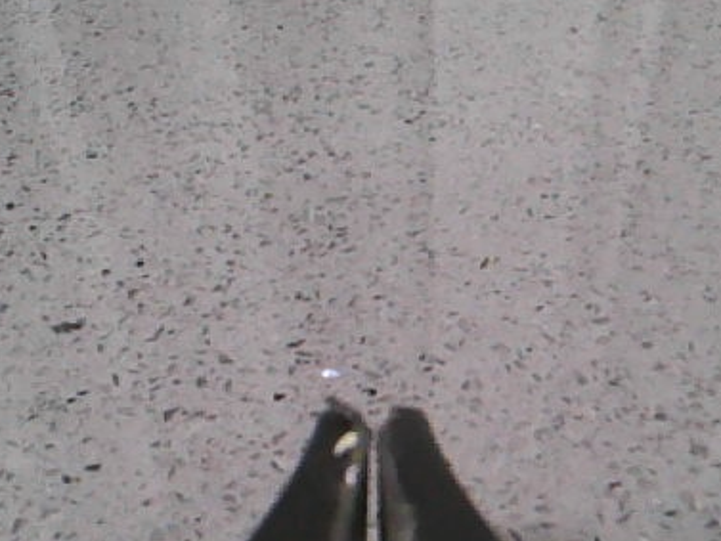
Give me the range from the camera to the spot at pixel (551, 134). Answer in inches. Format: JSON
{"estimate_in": 10}
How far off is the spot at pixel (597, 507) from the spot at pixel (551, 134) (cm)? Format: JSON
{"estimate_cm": 12}
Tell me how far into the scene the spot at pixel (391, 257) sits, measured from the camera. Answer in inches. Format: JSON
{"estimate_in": 8}
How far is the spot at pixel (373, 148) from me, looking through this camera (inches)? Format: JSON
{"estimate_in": 10}
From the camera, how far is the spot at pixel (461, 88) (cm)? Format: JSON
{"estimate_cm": 27}
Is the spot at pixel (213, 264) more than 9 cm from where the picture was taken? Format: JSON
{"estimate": true}
